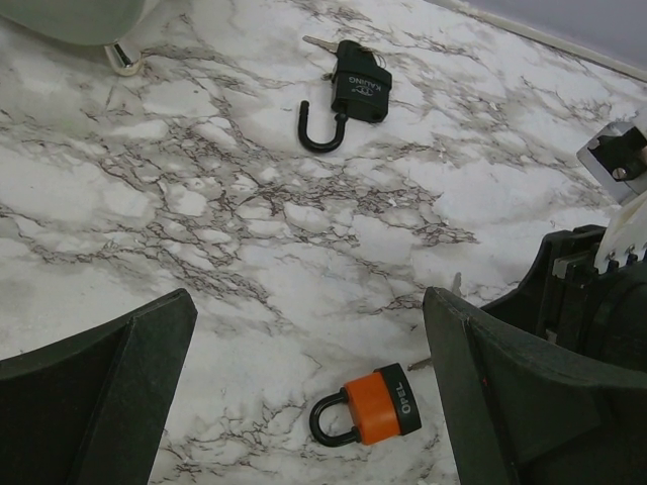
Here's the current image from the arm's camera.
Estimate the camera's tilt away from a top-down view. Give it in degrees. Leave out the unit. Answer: 29
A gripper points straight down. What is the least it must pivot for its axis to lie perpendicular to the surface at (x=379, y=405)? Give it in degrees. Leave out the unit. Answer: 11
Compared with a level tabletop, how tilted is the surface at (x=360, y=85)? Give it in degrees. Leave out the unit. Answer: 5
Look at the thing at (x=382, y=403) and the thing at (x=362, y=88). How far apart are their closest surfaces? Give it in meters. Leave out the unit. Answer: 0.184
